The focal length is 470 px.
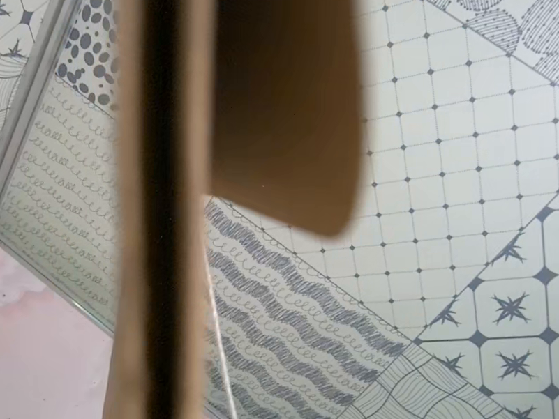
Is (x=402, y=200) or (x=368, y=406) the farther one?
(x=368, y=406)

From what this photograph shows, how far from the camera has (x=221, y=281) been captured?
750 mm

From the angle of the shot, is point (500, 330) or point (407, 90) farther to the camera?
point (500, 330)

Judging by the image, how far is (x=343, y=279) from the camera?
28.58 inches

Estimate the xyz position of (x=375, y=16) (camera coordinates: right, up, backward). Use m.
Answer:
(0.108, 0.221, -0.647)

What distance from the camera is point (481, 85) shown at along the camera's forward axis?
0.652 m

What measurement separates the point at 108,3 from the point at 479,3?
48.3cm

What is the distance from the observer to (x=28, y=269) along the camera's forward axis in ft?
2.286

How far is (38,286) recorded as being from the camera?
0.678 metres

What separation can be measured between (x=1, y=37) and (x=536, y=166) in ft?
2.326

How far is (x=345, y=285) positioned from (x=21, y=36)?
0.586 m

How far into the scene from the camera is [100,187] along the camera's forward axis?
74.6 centimetres

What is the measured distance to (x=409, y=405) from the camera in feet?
2.468

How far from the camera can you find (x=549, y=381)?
72.8cm

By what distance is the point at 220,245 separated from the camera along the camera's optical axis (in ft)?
2.418

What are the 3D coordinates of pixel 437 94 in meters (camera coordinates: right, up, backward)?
(0.184, 0.130, -0.659)

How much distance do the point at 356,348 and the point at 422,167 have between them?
0.866 ft

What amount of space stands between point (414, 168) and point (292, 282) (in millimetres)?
224

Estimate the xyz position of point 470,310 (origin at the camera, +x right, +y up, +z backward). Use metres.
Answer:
(0.251, -0.134, -0.715)

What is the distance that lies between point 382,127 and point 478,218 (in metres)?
0.165
